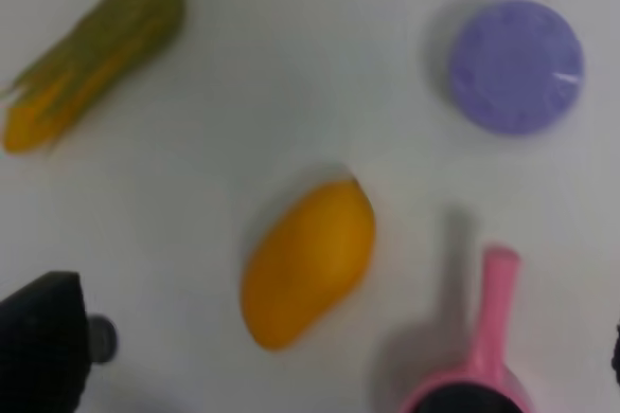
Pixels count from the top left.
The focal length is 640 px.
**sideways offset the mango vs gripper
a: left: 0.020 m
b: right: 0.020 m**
a

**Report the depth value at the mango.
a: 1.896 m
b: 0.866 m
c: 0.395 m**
c

